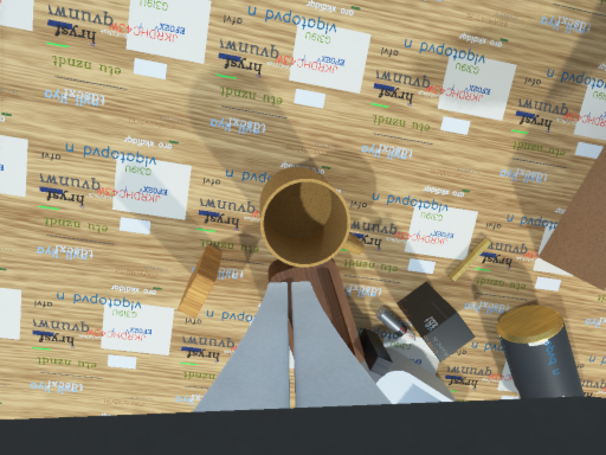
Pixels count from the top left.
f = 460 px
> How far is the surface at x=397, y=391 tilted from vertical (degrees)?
90°
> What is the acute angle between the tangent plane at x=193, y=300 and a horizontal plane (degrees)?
0°
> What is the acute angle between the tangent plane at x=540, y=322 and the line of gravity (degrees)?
0°
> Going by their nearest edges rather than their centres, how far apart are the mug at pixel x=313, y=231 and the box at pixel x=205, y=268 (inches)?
2.1 inches
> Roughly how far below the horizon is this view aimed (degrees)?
75°
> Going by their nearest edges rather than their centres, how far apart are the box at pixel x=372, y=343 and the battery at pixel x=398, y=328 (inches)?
0.6 inches
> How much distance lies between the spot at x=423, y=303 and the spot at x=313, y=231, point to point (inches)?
5.3 inches
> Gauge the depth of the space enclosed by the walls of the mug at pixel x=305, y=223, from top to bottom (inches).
3.3 inches
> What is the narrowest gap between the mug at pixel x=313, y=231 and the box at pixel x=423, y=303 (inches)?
3.7 inches
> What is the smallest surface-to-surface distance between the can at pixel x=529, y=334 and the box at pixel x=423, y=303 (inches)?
2.3 inches
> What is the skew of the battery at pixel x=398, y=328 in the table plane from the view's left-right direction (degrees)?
43°
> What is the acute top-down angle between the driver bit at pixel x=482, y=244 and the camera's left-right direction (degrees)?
49°
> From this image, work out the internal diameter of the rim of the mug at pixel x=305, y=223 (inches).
2.8 inches
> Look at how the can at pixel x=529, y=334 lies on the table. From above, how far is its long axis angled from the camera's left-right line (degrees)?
68°
